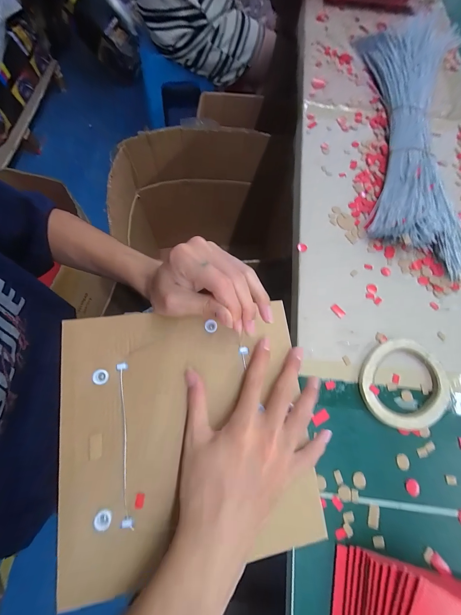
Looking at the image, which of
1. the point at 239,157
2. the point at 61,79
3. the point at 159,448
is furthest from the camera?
the point at 61,79

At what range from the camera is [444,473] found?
27.3 cm

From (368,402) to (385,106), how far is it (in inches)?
20.31

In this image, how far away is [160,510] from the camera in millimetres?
199

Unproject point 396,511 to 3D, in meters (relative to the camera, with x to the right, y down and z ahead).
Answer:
(0.173, 0.214, 0.260)

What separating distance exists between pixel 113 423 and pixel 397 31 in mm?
838

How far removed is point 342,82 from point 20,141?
1708 mm

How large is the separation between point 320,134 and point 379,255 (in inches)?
9.78

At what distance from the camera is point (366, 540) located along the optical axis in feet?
0.818

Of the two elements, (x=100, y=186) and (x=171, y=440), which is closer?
(x=171, y=440)

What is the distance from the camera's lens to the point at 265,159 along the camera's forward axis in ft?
2.447

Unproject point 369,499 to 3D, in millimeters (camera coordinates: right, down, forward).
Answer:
(145, 202, 261)

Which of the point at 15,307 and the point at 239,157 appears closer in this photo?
the point at 15,307

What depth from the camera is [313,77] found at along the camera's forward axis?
0.479 metres

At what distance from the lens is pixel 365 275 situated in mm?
341

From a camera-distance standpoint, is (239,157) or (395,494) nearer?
(395,494)

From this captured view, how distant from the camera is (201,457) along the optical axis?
18.3 cm

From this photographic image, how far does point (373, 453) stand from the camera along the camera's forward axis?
0.276 metres

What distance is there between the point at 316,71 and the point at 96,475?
74.5cm

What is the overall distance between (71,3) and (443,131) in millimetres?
2103

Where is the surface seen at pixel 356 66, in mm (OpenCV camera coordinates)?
(256, -496, 483)

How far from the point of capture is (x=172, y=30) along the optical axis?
0.778m

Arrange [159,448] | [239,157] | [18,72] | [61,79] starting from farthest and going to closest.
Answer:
1. [61,79]
2. [18,72]
3. [239,157]
4. [159,448]
